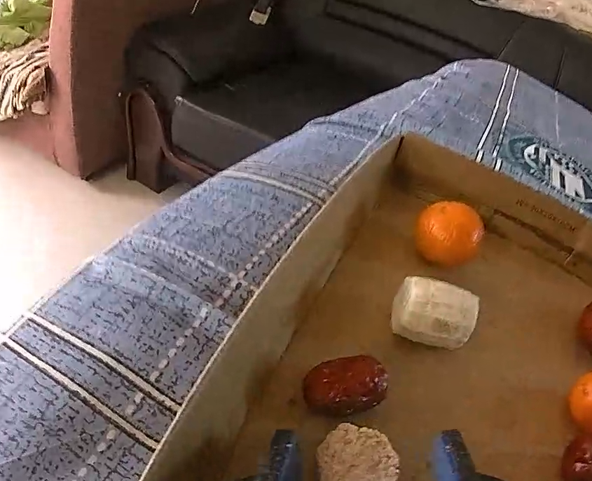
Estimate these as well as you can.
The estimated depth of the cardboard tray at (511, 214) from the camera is 0.24 m.
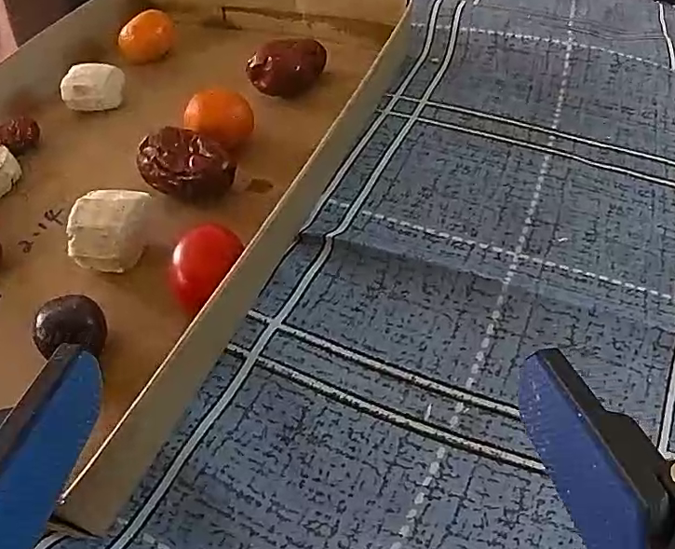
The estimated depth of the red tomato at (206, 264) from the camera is 0.18 m.
